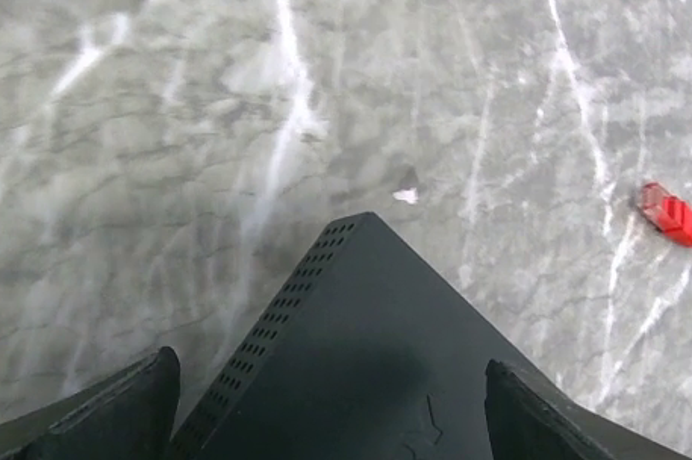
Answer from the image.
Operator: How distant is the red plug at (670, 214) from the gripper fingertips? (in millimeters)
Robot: 174
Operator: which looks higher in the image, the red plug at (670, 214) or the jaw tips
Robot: the red plug at (670, 214)
